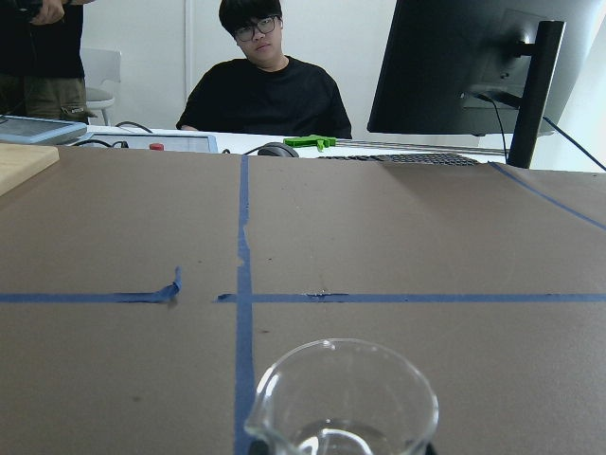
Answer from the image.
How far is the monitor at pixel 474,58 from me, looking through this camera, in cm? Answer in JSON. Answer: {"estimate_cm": 74.7}
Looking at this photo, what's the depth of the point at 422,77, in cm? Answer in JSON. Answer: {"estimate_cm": 72.2}
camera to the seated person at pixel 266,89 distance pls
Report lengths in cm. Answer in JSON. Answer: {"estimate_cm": 150.0}
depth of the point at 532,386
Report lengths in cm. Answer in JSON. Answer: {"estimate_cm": 23.9}
